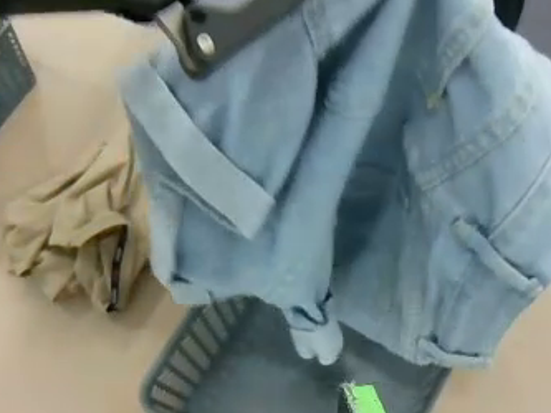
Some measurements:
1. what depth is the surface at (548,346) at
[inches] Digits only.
22.7
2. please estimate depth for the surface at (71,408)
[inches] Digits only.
25.2
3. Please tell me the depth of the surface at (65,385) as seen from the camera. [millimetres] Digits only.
653
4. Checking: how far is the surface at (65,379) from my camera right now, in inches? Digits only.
25.8
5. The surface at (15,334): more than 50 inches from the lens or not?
no
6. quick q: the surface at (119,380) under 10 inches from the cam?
no
